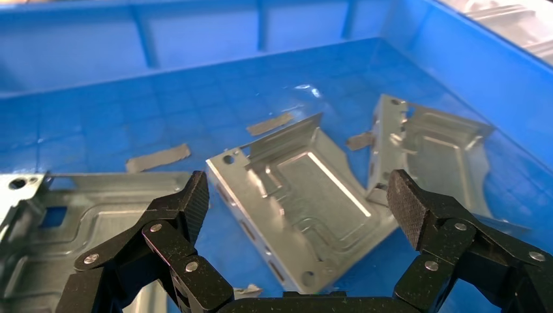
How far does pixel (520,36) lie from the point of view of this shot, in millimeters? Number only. 482
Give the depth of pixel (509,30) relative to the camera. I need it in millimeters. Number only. 495
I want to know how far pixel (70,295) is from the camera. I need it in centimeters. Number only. 7.8
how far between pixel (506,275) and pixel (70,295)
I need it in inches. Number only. 5.3
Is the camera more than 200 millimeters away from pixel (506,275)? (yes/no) No.
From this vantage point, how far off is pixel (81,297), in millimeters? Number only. 77
